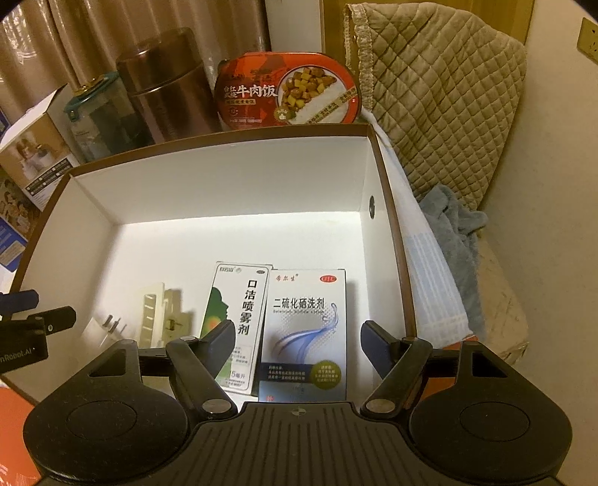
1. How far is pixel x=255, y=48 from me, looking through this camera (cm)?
About 96.8 centimeters.
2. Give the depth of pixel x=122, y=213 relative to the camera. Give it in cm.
About 30.7 centimeters.
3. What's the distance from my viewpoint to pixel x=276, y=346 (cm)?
About 20.3 centimeters.
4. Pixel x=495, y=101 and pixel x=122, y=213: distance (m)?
About 0.691 meters.
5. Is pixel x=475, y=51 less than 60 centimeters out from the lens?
Yes.
